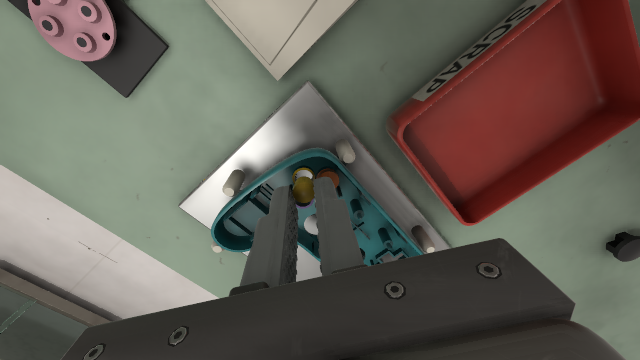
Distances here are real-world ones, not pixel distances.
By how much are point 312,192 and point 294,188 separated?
1.1cm

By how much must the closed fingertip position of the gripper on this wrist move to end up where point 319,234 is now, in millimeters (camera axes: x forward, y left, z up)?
(-52, -8, -12)

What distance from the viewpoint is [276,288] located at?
0.210 feet

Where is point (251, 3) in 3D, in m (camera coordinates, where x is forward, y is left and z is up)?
(0.113, 0.031, 0.079)

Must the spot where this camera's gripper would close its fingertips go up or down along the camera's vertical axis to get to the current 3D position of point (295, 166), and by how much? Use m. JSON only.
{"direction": "up", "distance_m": 0.018}

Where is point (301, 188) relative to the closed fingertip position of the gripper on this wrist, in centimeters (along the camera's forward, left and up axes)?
(-0.5, 0.2, 0.5)

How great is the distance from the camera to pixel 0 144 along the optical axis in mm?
168

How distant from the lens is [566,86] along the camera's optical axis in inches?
6.72

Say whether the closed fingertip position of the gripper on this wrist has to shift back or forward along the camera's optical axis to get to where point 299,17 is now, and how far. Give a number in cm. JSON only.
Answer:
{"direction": "back", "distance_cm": 5.2}

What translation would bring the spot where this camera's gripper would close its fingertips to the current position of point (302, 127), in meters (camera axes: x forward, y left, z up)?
(0.017, 0.003, 0.045)

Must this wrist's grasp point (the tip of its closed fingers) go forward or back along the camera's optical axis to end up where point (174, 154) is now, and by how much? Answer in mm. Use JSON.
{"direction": "forward", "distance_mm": 26}

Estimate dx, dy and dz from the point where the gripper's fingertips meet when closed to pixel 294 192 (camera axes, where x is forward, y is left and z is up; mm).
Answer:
(-4, 6, 2)

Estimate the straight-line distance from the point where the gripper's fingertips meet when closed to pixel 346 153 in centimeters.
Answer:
3.6

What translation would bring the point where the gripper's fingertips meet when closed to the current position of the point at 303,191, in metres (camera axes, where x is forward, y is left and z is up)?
(-0.004, 0.001, 0.003)

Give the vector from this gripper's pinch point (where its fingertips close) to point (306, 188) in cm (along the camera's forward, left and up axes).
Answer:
(-0.5, -0.1, 0.5)

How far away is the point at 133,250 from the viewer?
1250 millimetres

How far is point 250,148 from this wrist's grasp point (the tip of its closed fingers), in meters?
0.054

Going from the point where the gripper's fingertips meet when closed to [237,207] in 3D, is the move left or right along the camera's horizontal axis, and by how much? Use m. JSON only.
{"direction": "left", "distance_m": 0.044}

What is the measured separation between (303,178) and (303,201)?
0.014 m
